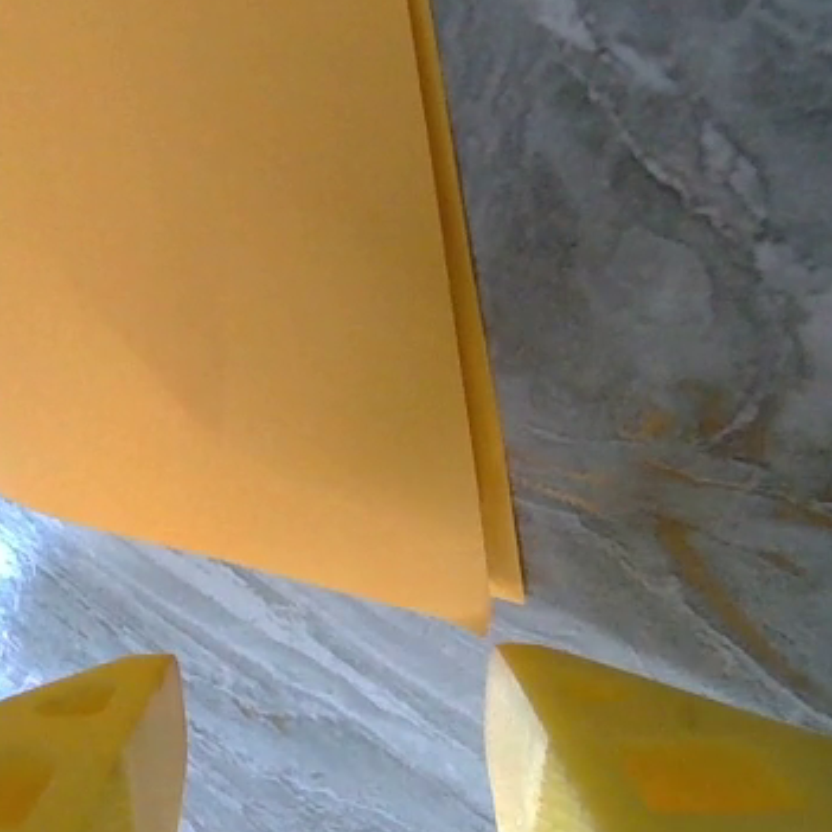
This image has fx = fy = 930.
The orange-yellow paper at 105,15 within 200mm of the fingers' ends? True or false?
True.
